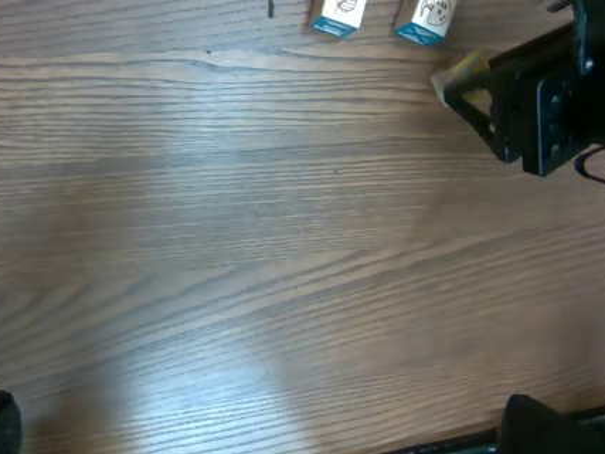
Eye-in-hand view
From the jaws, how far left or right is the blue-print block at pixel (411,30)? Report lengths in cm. Right 12.0 centimetres.
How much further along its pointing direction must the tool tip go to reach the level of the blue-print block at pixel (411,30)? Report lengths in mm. 317 millimetres.
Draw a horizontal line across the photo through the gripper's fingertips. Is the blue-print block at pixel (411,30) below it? No.
